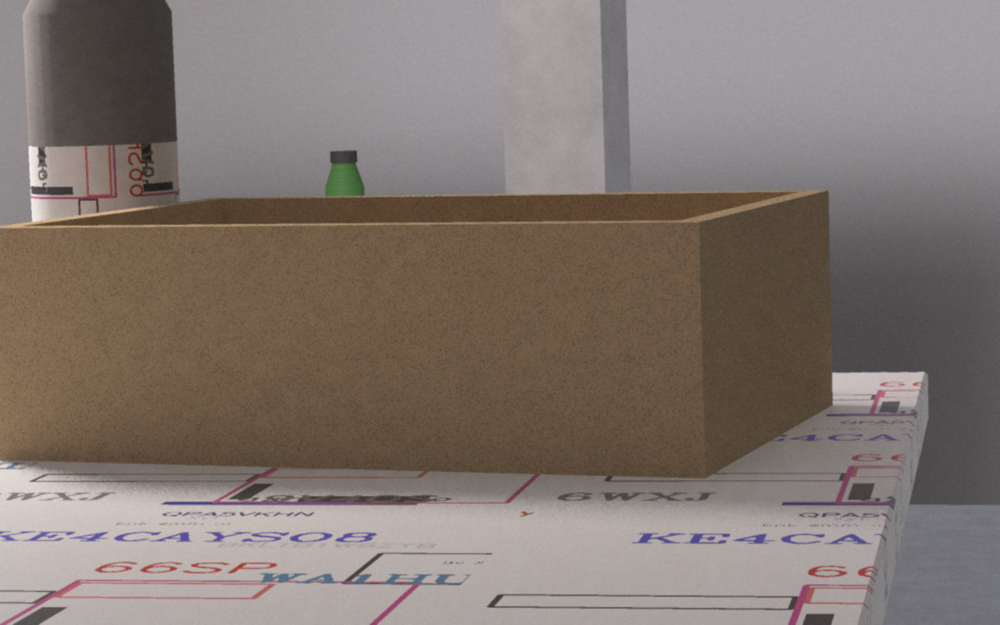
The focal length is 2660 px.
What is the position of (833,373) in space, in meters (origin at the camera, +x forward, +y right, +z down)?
(1.626, 0.204, 0.038)

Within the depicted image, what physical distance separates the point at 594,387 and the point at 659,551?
0.20 meters

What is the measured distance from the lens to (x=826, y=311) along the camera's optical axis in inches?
57.86

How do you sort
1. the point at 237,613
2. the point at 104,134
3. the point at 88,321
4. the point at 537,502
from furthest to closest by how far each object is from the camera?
the point at 104,134 > the point at 88,321 > the point at 537,502 > the point at 237,613

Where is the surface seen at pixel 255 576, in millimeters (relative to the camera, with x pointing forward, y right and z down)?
(1038, -95, 103)

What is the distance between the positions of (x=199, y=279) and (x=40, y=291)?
0.09 m

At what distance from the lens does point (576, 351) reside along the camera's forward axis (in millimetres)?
1257

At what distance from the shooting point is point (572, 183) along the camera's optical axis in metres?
3.28

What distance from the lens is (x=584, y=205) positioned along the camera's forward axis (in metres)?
1.51

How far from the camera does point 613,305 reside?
124.8 cm

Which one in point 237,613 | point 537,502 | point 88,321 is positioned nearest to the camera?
point 237,613

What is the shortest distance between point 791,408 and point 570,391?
0.590 ft

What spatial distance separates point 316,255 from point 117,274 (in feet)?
0.36

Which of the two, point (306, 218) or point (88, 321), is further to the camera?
point (306, 218)

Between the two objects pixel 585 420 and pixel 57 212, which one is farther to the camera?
pixel 57 212

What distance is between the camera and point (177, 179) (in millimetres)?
1590

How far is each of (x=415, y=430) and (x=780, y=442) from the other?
0.631 ft

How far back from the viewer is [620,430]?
125.3cm

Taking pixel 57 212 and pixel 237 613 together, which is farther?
pixel 57 212

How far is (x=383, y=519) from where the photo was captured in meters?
1.16

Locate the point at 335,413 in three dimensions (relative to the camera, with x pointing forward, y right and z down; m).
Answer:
(1.304, -0.081, 0.050)

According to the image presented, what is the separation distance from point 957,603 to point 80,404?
374.6 centimetres

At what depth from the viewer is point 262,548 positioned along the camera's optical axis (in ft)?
3.60
